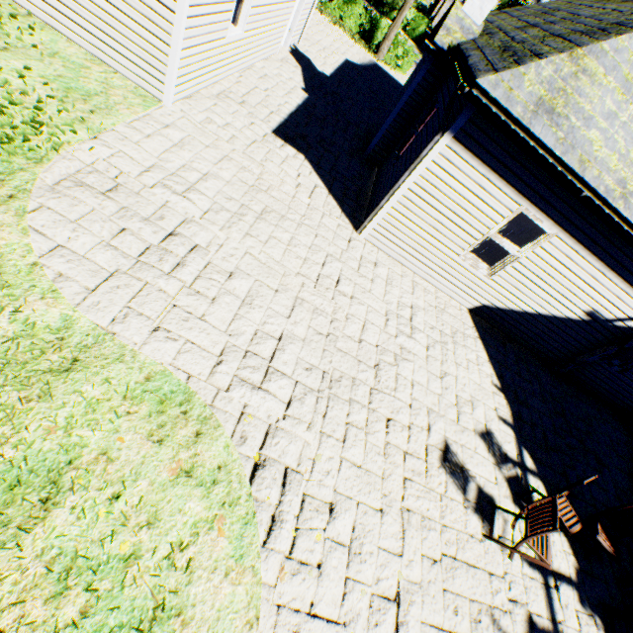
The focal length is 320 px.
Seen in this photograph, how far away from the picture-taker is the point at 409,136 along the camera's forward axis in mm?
8484

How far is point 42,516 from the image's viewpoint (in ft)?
8.64

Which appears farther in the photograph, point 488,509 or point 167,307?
point 488,509

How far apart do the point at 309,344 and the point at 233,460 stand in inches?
80.3

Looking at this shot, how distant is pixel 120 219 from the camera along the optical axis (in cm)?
453

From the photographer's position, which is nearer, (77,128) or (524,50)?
(77,128)

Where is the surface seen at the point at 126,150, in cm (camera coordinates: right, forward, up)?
(-317, 526, 275)

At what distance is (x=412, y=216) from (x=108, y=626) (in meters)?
7.41

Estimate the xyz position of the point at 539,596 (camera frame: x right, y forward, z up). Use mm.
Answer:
(3358, 4766, -4222)

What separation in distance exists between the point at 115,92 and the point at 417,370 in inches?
303

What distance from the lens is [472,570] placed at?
443 centimetres

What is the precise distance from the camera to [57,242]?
12.9ft

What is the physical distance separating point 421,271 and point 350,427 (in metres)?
4.71

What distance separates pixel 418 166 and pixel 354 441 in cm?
517

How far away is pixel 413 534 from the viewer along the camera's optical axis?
427 centimetres

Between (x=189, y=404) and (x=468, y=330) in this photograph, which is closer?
(x=189, y=404)

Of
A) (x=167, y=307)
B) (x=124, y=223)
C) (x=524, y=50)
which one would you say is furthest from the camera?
(x=524, y=50)

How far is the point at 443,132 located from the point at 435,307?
3.67 metres

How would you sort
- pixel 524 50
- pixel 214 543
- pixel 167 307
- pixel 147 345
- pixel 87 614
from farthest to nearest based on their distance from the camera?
pixel 524 50 > pixel 167 307 > pixel 147 345 > pixel 214 543 > pixel 87 614

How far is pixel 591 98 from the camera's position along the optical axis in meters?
5.38

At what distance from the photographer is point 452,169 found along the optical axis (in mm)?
6047

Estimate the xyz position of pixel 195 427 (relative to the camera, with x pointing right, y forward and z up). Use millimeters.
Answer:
(-1384, 3615, -1271)

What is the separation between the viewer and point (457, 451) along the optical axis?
5.48 metres
